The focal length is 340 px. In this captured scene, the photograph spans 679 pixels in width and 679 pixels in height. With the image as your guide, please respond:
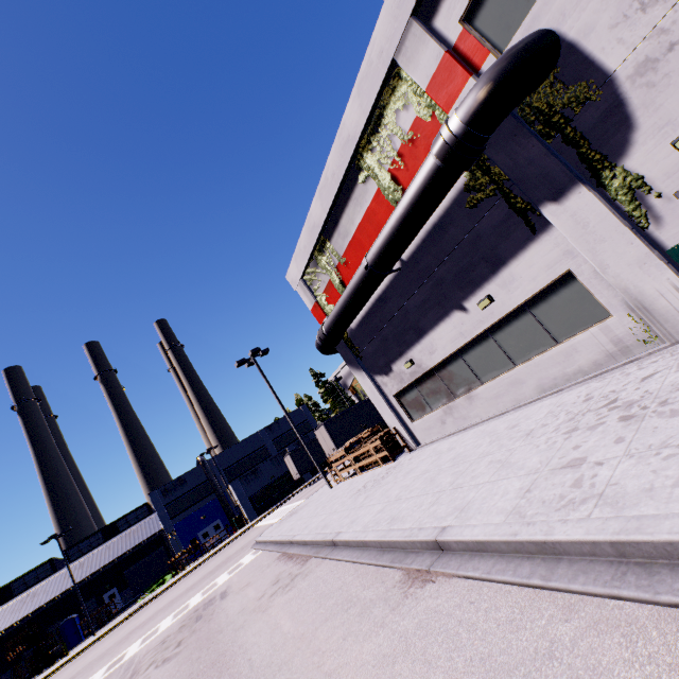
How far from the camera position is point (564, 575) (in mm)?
3455

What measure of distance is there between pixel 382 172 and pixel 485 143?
4.09 metres

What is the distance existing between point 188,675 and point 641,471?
1011cm

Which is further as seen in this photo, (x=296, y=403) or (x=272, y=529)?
(x=296, y=403)

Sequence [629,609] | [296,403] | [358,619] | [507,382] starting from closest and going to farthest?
[629,609] < [358,619] < [507,382] < [296,403]

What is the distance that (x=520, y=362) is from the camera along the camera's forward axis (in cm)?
1035

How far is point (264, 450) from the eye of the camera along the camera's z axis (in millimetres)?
51781

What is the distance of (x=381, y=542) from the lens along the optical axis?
7.14m

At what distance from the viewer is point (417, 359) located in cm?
1352

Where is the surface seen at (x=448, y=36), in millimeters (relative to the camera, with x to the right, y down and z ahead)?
(2720, -7577, 8492)

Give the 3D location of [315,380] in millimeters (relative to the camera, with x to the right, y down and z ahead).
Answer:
(-3863, 6610, 54938)

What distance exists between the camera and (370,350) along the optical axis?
15648 millimetres

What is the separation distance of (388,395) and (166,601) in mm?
22838

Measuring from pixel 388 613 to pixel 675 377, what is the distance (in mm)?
5809

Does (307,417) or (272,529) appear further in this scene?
(307,417)

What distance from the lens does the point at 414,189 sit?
9.39 meters

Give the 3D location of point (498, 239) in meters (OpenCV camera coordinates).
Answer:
(4.38, -2.77, 9.38)

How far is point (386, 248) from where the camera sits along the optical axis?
1098cm

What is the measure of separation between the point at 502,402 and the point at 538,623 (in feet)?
28.7

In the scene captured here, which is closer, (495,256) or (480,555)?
(480,555)

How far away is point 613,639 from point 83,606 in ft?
147

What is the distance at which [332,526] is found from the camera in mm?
11055

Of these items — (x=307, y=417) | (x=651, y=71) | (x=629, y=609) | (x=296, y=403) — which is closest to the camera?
(x=629, y=609)
